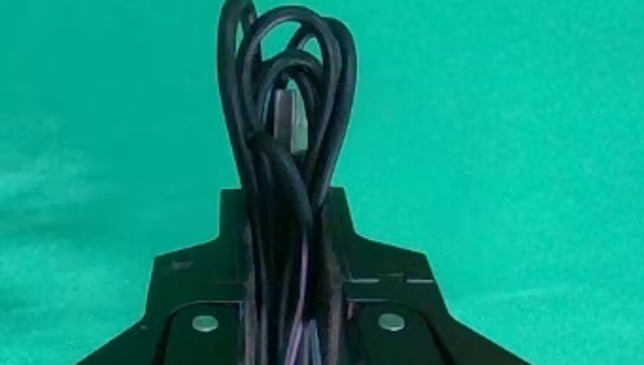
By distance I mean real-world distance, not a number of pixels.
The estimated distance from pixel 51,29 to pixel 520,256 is 0.188 metres.
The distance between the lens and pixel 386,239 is 0.293 metres.
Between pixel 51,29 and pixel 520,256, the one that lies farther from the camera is pixel 520,256.
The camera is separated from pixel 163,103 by 0.257 metres.
